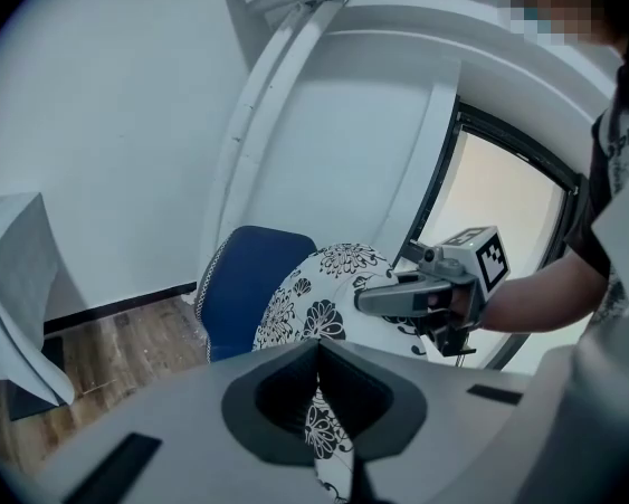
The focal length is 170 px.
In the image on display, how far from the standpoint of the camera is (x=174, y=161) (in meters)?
0.726

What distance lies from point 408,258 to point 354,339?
80.2 centimetres

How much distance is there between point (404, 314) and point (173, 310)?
1.334m

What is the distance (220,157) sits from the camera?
66.9cm

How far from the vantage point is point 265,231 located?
0.476m

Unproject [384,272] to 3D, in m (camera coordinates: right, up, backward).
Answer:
(0.088, -0.025, -0.200)

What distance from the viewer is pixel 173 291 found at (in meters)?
0.993

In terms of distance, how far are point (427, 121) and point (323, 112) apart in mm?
462

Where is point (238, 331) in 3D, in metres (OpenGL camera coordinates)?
(-0.231, -0.241, -0.458)

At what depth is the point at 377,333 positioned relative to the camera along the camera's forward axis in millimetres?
165

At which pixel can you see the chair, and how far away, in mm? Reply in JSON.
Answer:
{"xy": [241, 287], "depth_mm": 436}

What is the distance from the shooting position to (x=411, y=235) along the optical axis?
2.601 feet

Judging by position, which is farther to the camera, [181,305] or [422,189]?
[181,305]

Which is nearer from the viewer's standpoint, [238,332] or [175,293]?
[238,332]

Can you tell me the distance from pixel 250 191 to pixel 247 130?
270 millimetres

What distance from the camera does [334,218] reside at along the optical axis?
2.320 feet

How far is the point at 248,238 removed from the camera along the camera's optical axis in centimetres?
44.5
